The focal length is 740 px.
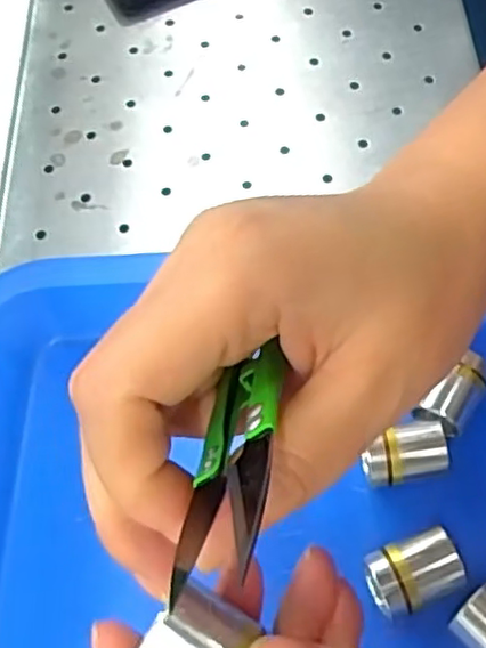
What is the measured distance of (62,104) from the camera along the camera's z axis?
1.303 ft

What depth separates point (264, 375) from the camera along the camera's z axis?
161 mm

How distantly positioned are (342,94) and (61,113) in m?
0.148

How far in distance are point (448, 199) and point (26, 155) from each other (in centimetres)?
26.1

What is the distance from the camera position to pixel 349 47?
39.2 cm

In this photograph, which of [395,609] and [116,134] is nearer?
[395,609]

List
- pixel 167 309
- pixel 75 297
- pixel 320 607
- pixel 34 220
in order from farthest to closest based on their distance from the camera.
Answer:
pixel 34 220 > pixel 75 297 > pixel 320 607 > pixel 167 309

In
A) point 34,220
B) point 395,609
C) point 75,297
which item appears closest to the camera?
point 395,609

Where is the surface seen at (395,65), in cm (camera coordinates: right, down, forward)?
(8.1, -13.8, 38.2)

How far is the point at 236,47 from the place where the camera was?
401 mm

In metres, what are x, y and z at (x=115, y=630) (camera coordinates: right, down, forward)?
(-0.030, 0.073, 0.185)

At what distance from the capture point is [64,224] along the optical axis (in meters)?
0.361

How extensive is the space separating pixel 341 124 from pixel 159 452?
264 millimetres

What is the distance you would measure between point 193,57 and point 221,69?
0.063 ft

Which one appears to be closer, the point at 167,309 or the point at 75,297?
the point at 167,309

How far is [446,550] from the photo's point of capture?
25.2 cm

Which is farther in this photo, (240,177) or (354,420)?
(240,177)

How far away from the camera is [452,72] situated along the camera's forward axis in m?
0.376

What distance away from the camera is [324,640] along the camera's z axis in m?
0.191

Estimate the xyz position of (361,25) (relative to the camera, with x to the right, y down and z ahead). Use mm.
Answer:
(65, -165, 398)

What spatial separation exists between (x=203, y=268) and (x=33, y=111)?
0.937ft

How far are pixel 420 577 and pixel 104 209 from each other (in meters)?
0.221

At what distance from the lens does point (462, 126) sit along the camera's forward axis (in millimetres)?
221
